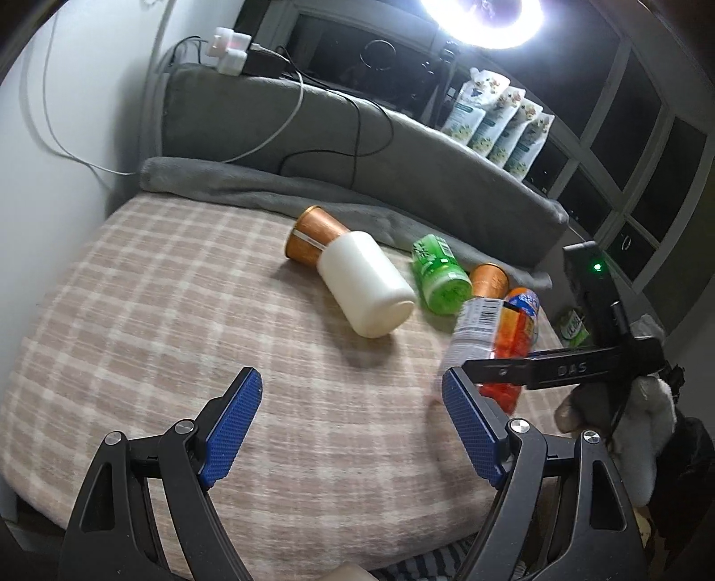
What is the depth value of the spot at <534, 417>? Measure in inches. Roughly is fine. 11 inches
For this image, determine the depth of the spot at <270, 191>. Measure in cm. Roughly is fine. 37 centimeters
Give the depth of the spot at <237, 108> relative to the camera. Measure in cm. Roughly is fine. 31 centimeters
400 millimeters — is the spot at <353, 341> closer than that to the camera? Yes
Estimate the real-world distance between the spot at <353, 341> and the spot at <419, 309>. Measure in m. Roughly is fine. 0.12 meters
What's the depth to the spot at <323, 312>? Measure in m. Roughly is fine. 0.29 meters
